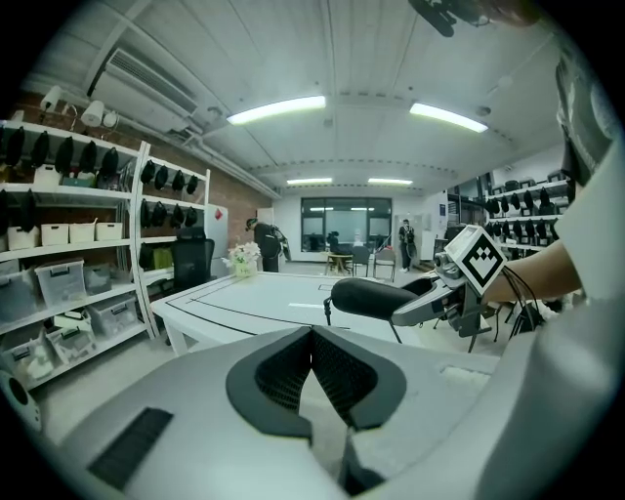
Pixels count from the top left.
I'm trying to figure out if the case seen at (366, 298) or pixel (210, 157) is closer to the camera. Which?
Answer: case seen at (366, 298)
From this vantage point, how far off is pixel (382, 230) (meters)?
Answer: 4.73
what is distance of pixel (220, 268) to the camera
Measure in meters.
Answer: 2.31
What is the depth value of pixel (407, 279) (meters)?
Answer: 3.28
